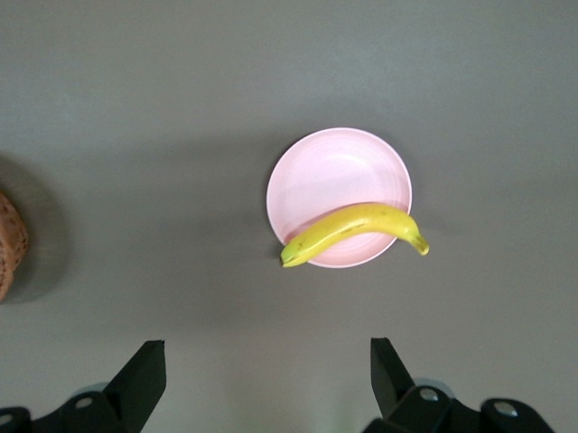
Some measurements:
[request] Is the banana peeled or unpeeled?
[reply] Unpeeled
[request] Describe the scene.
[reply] A yellow banana rests across a round pink plate on a plain grey surface. Part of a brown, woven-looking object shows at the left edge. Two black gripper fingers reach in from the bottom.
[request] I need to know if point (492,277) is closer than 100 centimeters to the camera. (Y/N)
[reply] Y
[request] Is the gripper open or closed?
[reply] The gripper is open, with its two black fingers spread apart.
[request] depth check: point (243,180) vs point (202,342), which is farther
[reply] point (202,342)
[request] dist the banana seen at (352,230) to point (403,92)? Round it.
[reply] 19 centimeters
